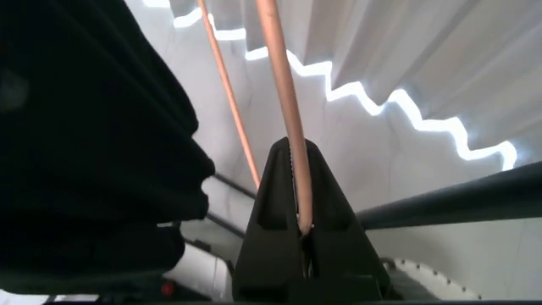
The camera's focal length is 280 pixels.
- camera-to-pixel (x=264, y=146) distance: 1164 mm.
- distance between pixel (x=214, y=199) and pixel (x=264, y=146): 299 mm.
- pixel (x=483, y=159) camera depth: 1106 mm.
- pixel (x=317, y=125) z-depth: 1194 mm.
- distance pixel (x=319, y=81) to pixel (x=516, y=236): 989 mm.
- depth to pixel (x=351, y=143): 1174 mm.
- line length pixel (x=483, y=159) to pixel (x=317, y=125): 696 mm.
